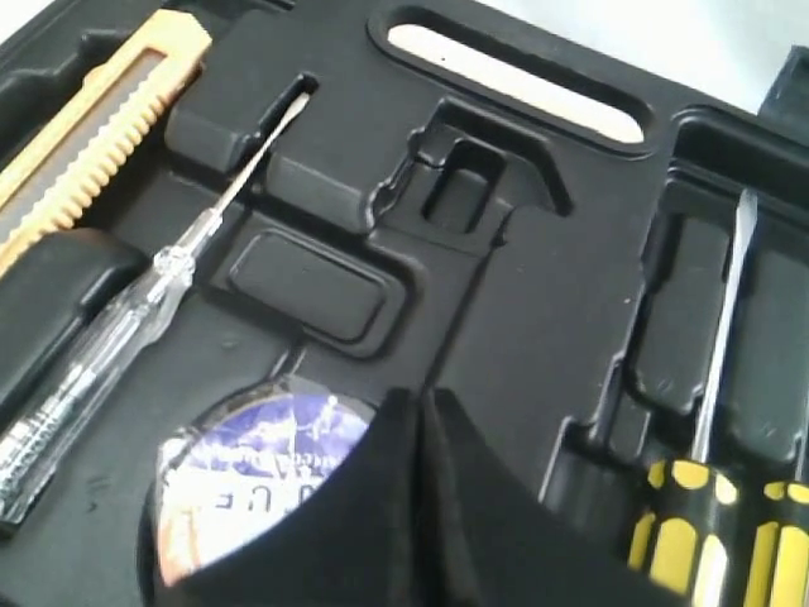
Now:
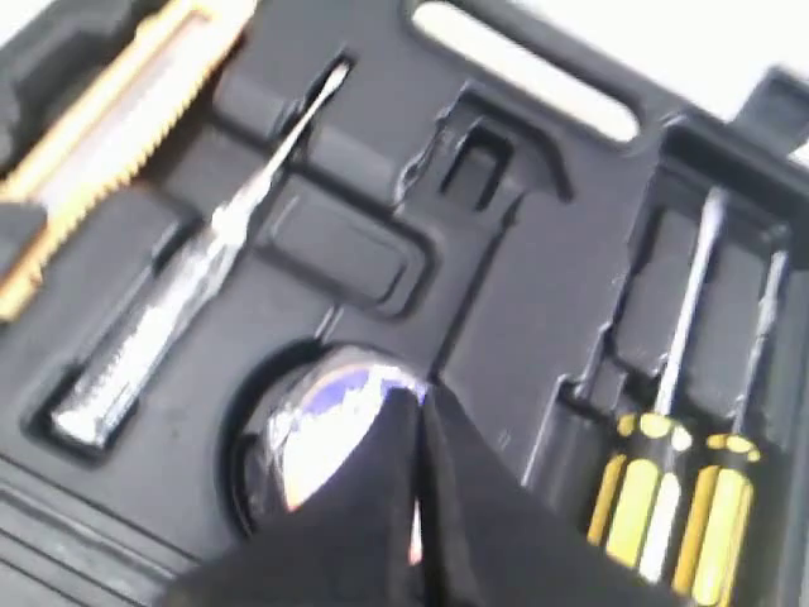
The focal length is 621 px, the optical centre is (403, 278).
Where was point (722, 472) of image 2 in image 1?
[785, 529]
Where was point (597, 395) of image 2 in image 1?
[616, 439]
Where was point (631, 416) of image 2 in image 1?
[661, 464]
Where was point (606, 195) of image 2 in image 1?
[611, 205]
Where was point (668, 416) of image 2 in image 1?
[707, 462]
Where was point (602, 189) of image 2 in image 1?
[606, 199]
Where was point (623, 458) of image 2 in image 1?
[654, 517]
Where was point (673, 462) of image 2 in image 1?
[717, 519]
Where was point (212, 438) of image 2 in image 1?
[138, 513]
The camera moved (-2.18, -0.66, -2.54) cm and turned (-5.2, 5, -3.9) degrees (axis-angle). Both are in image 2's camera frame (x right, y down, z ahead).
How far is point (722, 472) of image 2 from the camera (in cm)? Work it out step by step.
In image 1: (785, 529)
Lens distortion: small
Without the rotation = (785, 529) rotated by (5.2, -5, 3.9) degrees = (689, 477)
Shift in x = 689 - 722 = -33 px
Pixels from centre = 689 - 403 = 286 px
Depth = (focal length * move right - pixels from centre * move ahead) / shift = (621 * (-2.18) - 286 * (-2.54)) / (-33) = (-1353.78 - (-726.44)) / (-33) = -627.34 / (-33) = 19.0 cm
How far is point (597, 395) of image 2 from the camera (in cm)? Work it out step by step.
In image 1: (616, 439)
Lens distortion: small
Without the rotation = (616, 439) rotated by (5.2, -5, 3.9) degrees = (545, 389)
Shift in x = 545 - 597 = -52 px
Pixels from centre = 545 - 403 = 142 px
Depth = (focal length * move right - pixels from centre * move ahead) / shift = (621 * (-2.18) - 142 * (-2.54)) / (-52) = (-1353.78 - (-360.68)) / (-52) = -993.1 / (-52) = 19.1 cm
